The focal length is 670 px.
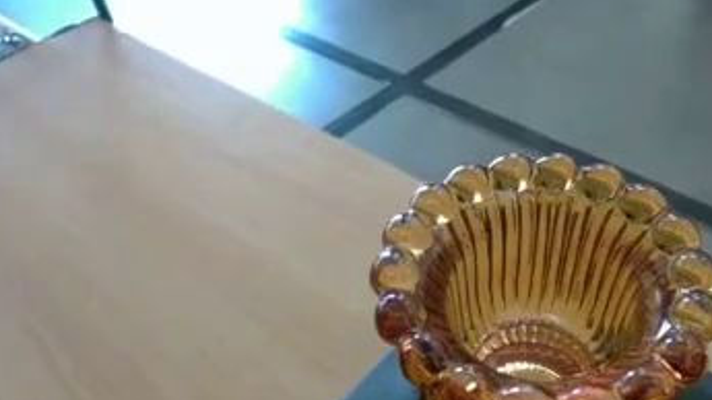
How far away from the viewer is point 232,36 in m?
2.499

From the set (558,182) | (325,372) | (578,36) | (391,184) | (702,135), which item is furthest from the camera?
(578,36)

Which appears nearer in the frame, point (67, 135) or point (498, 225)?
point (498, 225)

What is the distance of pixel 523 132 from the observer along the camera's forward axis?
6.231 feet

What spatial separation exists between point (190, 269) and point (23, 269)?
0.057m

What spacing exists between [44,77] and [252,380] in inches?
8.14

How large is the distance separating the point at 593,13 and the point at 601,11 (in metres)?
0.036

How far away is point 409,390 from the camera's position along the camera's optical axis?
8.0cm

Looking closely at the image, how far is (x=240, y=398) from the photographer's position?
0.638ft

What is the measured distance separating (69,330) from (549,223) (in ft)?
0.598

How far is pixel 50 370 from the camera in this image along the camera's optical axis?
0.212 meters

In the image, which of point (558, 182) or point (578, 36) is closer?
point (558, 182)

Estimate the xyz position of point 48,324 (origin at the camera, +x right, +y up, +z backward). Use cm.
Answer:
(-9.4, -4.0, -22.5)

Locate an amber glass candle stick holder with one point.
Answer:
(543, 306)

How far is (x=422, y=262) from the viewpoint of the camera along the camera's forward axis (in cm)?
7.8

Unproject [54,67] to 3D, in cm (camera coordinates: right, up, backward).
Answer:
(-13.6, 6.0, -34.3)

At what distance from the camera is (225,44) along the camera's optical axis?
2465mm

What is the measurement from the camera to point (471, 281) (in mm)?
86
